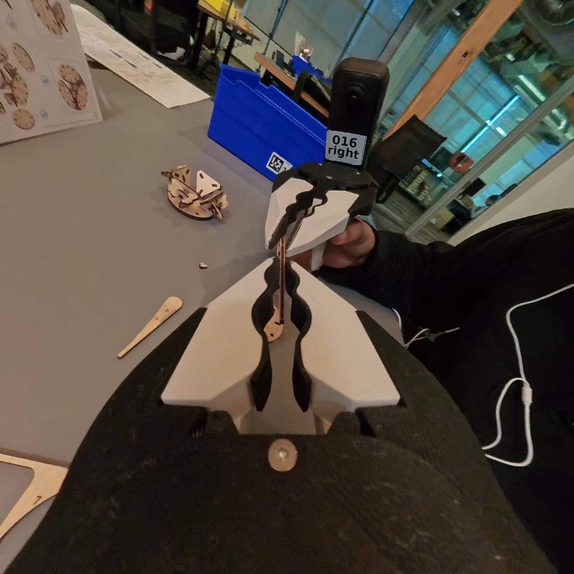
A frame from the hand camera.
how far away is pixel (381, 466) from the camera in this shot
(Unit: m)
0.049 m
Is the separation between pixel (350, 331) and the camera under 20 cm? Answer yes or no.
yes
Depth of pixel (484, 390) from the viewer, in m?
0.245 m
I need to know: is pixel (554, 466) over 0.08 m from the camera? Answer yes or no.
yes
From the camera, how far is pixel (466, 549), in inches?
1.5 in
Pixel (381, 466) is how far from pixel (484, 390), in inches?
10.7 in
